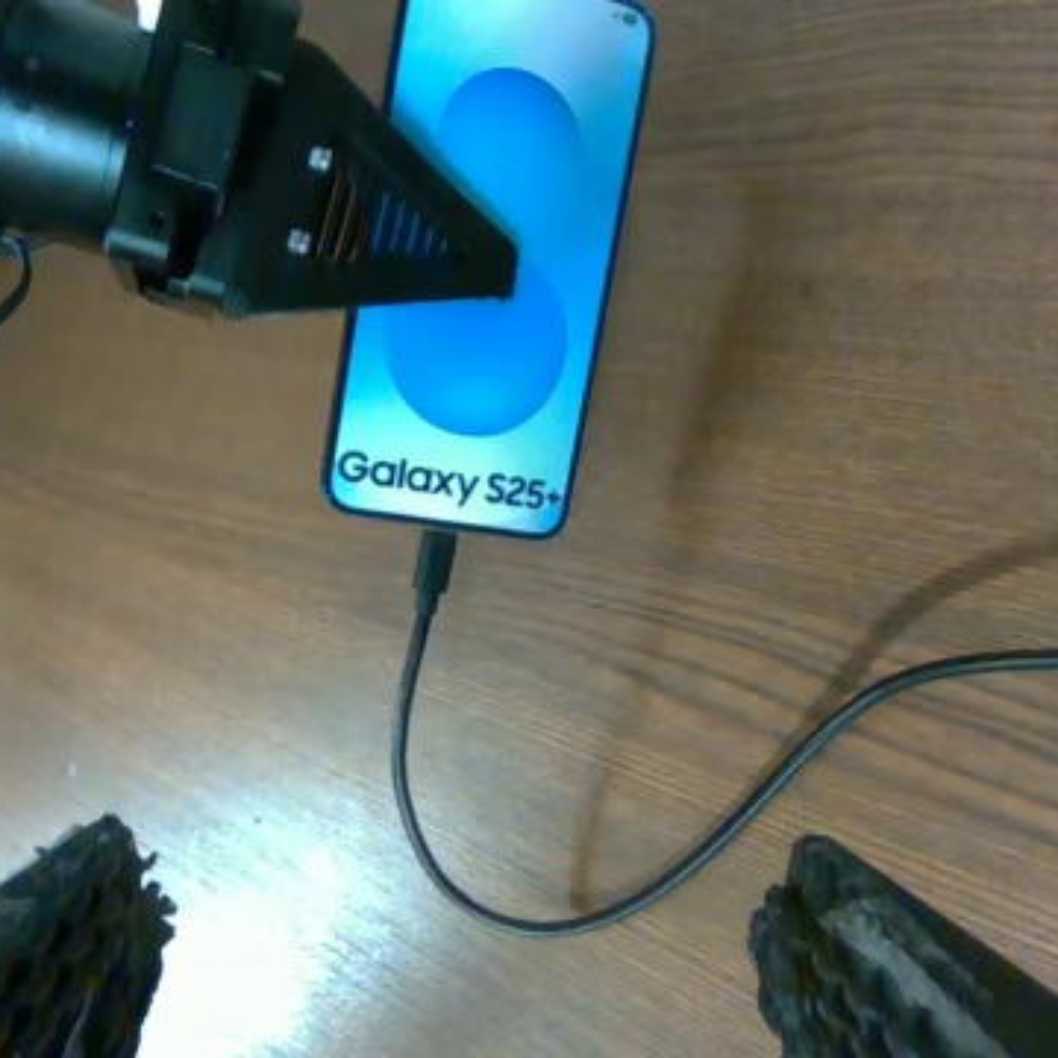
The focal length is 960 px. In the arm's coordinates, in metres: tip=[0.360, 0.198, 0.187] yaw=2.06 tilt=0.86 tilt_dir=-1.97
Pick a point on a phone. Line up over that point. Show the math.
Phone: pixel (518, 72)
Where the gripper would land: (915, 779)
Gap right in the image ≈ -0.067 m
Gap up in the image ≈ 0.190 m
Image right, in the arm's axes = (cos(yaw), sin(yaw)) = (cos(2.06), sin(2.06)) = (-0.470, 0.883)
Image up, in the arm's axes = (-sin(yaw), cos(yaw)) = (-0.883, -0.470)
Move = gap right · image right + gap up · image up = -0.067 · (-0.470, 0.883) + 0.190 · (-0.883, -0.470) = (-0.136, -0.148) m
Target = tip + move = (0.360, 0.198) + (-0.136, -0.148) = (0.224, 0.050) m
Distance to move = √((-0.136)² + (-0.148)²) = 0.201 m
Lined up to begin with (within 0.02 m)? 0.201 ≥ 0.02, so no
